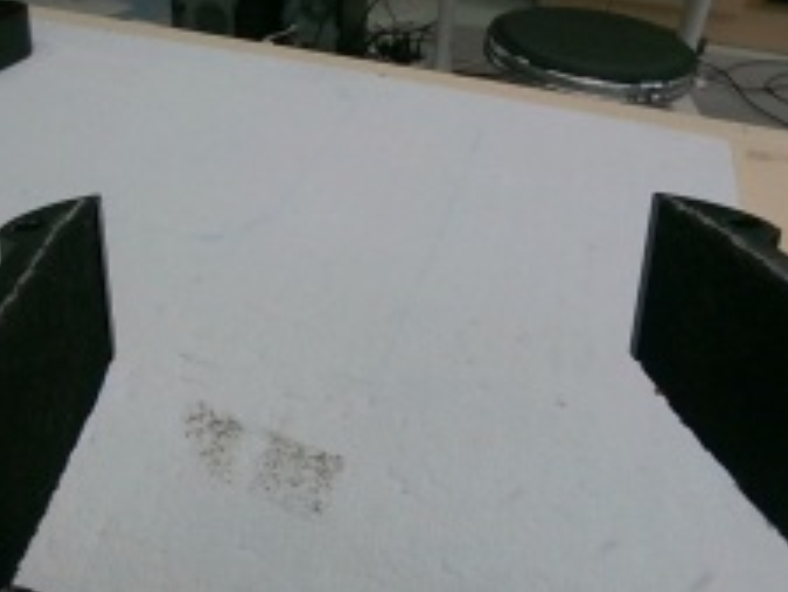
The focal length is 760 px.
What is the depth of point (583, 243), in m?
0.32
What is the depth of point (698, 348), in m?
0.09
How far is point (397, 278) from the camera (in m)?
0.30
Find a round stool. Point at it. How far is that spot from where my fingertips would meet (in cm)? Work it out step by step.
Where the fingertips would meet: at (353, 257), depth ≈ 11.2 cm
Round stool: at (565, 47), depth ≈ 115.9 cm
Ahead = object depth - fingertip depth = 115.9 - 11.2 = 104.7 cm
Right of the fingertips ≈ 40.6 cm
Down from the fingertips ≈ -25.8 cm
Total distance = √(ahead² + right² + down²) = √(104.7² + 40.6² + (-25.8)²) = 115.2 cm
